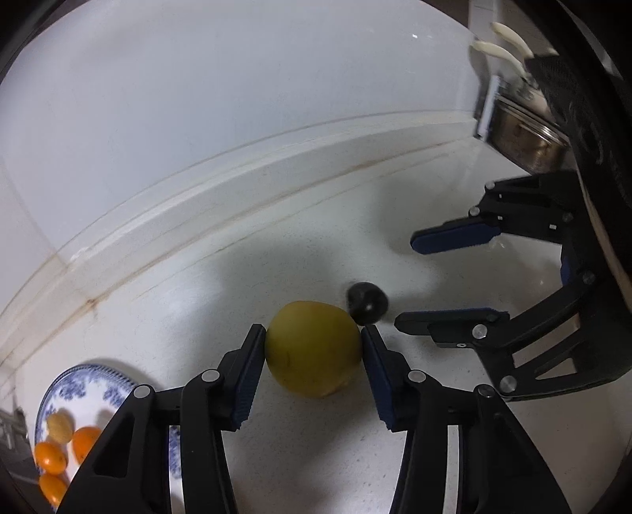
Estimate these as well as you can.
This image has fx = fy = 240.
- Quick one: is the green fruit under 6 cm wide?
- Yes.
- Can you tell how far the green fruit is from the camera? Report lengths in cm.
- Around 10.3 cm.
